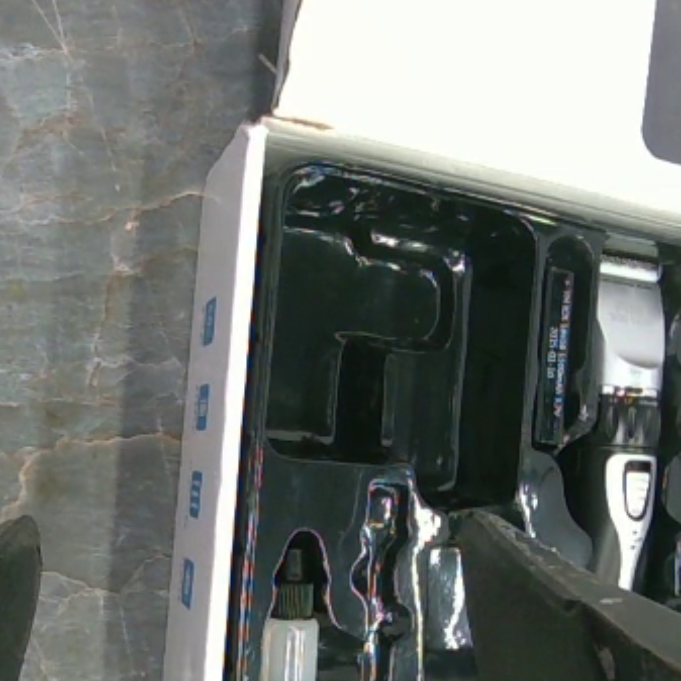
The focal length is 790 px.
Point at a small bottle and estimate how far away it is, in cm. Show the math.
Location: (289, 651)
Edge pixels: (264, 630), (319, 633)
Apparent size = √((319 − 264)² + (633 − 630)²) = 55 px
True size ≈ 1.8 cm
Depth = focal length × true size ÷ apparent size = 790 × 1.8 ÷ 55 = 25.9 cm
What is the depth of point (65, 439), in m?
0.283
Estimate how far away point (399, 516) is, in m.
0.268
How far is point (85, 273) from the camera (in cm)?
28.5
